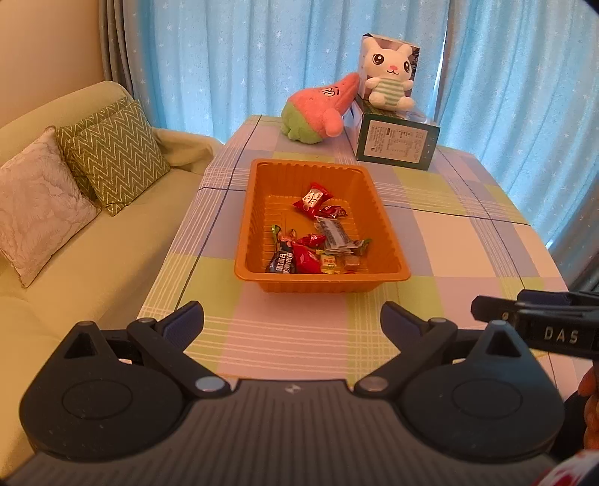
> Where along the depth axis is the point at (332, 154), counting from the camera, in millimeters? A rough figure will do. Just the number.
677
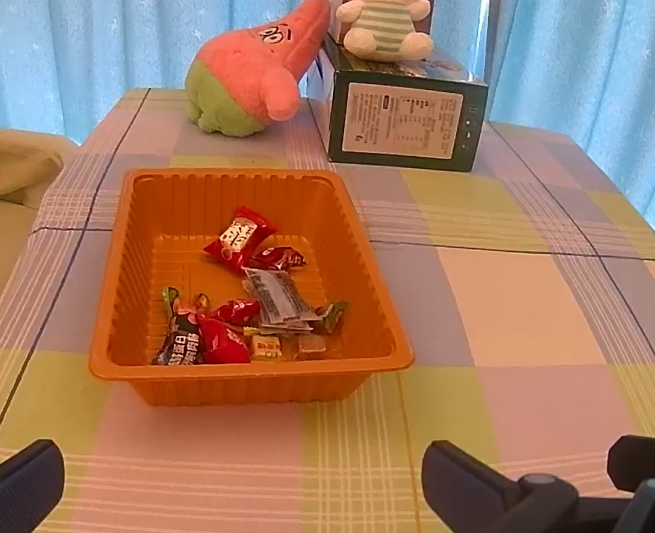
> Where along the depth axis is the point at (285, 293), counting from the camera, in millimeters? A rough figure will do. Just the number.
471
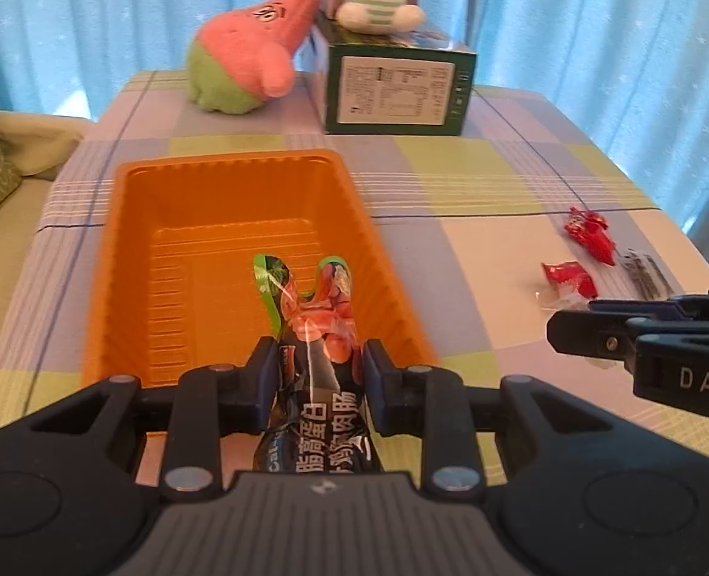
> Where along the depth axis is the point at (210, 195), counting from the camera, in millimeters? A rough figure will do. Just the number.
415
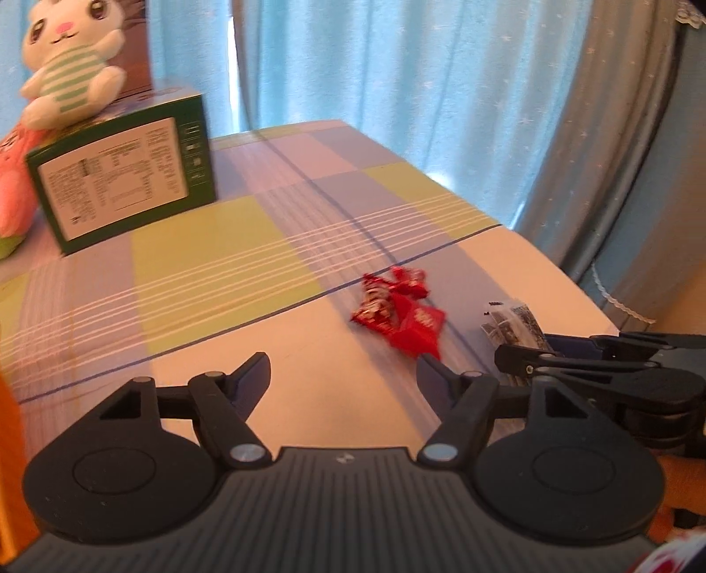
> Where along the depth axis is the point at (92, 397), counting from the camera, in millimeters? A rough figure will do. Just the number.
175
